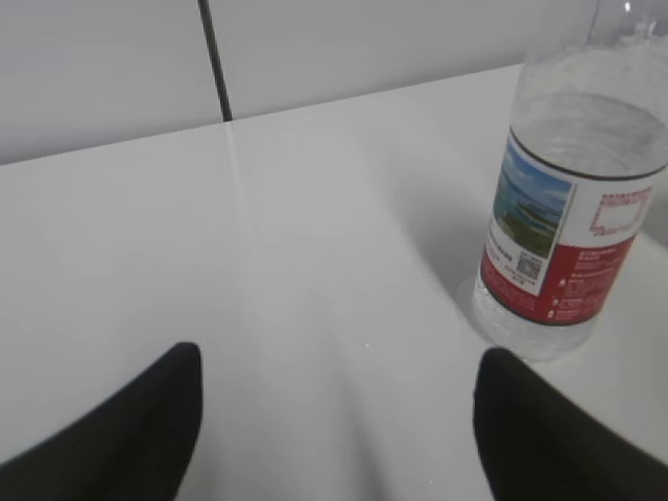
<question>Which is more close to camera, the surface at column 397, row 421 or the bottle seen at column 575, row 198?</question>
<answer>bottle seen at column 575, row 198</answer>
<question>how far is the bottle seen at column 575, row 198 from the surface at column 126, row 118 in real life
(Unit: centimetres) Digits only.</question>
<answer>38.6</answer>
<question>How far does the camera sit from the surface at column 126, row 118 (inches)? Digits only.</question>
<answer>17.9</answer>
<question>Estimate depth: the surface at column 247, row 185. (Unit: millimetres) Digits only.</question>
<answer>394</answer>
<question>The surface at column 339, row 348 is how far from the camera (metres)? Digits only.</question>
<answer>0.276</answer>
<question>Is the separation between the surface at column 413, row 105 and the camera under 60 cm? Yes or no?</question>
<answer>yes</answer>
